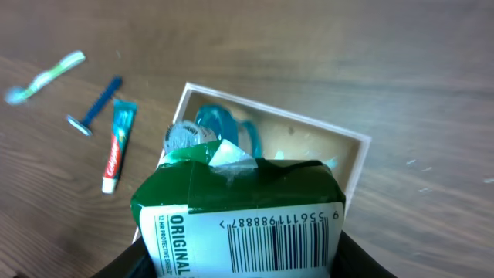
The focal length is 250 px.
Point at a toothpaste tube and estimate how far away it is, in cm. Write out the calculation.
Pixel: (126, 108)
Endpoints: (113, 192), (125, 102)
Apparent size = sqrt((125 - 113)^2 + (192 - 102)^2) = 91 px
Physical size: about 14.3 cm
Distance from the camera = focal length * physical size / apparent size = 250 * 14.3 / 91 = 39.3 cm
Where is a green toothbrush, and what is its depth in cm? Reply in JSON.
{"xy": [18, 93], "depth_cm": 49.0}
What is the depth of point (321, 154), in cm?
31.8
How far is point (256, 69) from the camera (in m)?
0.356
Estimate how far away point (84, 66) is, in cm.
44.9
